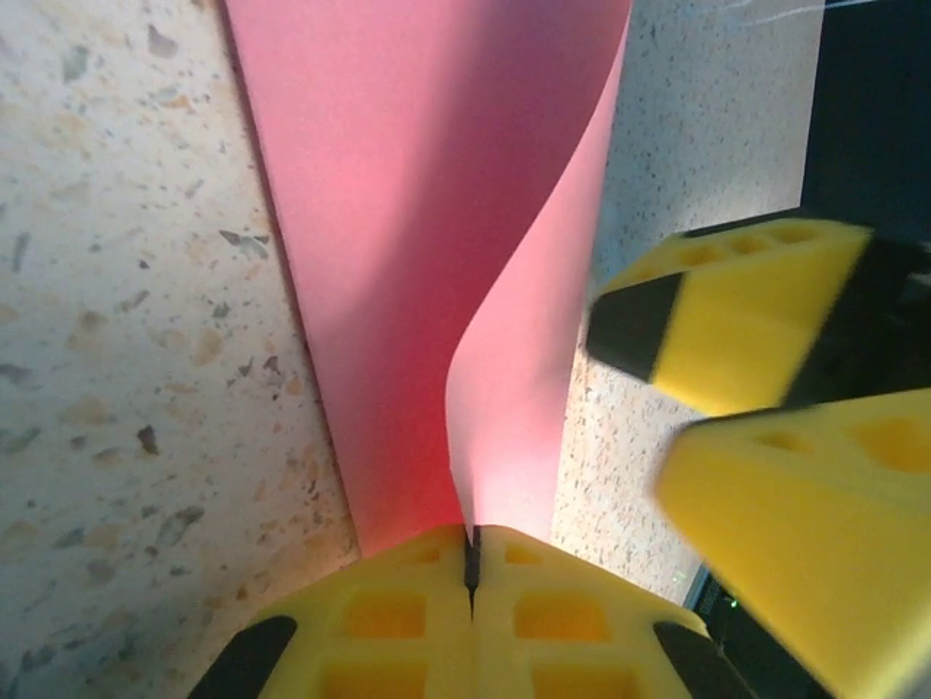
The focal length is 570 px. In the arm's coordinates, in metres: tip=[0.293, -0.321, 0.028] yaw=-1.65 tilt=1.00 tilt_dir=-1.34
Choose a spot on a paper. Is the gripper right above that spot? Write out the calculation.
Paper: pixel (424, 219)
Going straight down, the gripper lands at: (408, 531)
Error right in the image ~ 0.000 m
Error up in the image ~ 0.054 m
Image right, in the arm's axes = (cos(yaw), sin(yaw)) = (cos(-1.65), sin(-1.65)) = (-0.079, -0.997)
Image up, in the arm's axes = (-sin(yaw), cos(yaw)) = (0.997, -0.079)
Move = error right * image right + error up * image up = 0.000 * (-0.079, -0.997) + 0.054 * (0.997, -0.079) = (0.054, -0.004) m
New position = tip + move = (0.293, -0.321) + (0.054, -0.004) = (0.347, -0.325) m
Distance to move = sqrt(0.054**2 + (-0.004)**2) = 0.054 m
Lined up (within 0.02 m)? 0.054 >= 0.02, so no
